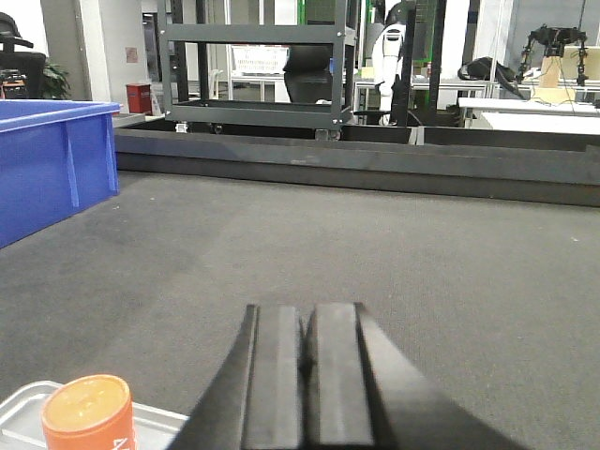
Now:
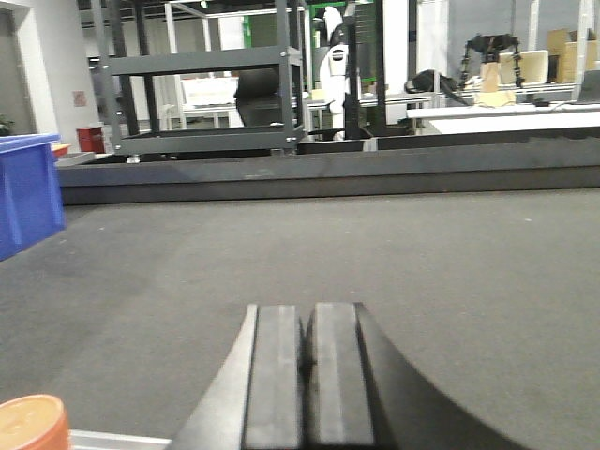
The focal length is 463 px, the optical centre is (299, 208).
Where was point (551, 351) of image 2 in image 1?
[584, 385]
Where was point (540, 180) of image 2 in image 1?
[592, 197]
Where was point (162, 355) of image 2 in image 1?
[207, 337]
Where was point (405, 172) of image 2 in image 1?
[453, 173]
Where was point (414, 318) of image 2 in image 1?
[450, 332]
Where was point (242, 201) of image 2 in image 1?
[286, 184]
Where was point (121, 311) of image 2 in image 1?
[169, 287]
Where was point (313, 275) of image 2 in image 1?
[352, 273]
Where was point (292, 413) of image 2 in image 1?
on the gripper
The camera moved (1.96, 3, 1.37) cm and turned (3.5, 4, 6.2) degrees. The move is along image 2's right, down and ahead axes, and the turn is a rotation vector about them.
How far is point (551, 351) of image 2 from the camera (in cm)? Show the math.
In image 1: (584, 385)
Lens distortion: small
With the camera's turn undone = (584, 385) rotated by (-3.5, -4, -6.2) degrees = (565, 380)
Parallax in y = 380 - 351 = 29 px
Pixels from centre = 380 - 208 = 172 px
Depth = (focal length * move down - pixels from centre * move ahead) / parallax = (463 * 3 - 172 * 1.37) / 29 = (1389 - 235.64) / 29 = 1153.36 / 29 = 39.8 cm
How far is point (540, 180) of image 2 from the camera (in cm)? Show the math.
In image 1: (592, 197)
Lens distortion: small
With the camera's turn undone = (592, 197) rotated by (-3.5, -4, -6.2) degrees = (547, 197)
Parallax in y = 197 - 180 = 17 px
Pixels from centre = 197 - 208 = -11 px
Depth = (focal length * move down - pixels from centre * move ahead) / parallax = (463 * 3 - (-11) * 1.37) / 17 = (1389 - (-15.07)) / 17 = 1404.07 / 17 = 82.6 cm
